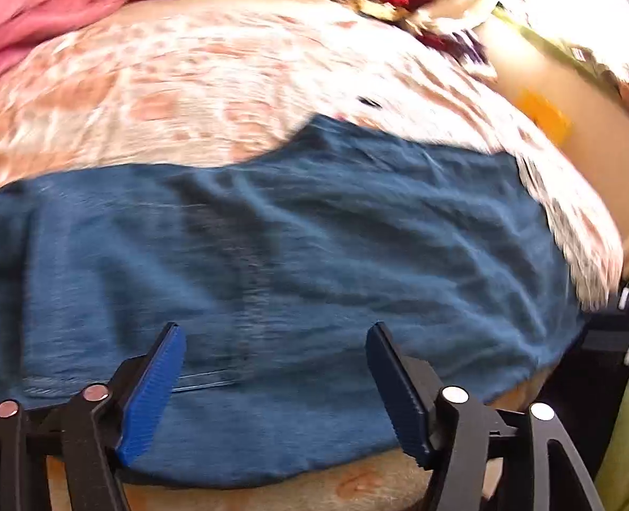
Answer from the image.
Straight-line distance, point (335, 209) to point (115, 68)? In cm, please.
32.5 centimetres.
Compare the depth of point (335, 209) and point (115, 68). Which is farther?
Point (115, 68).
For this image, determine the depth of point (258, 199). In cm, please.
18.6 centimetres.
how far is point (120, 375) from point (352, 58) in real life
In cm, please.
52.7 centimetres.
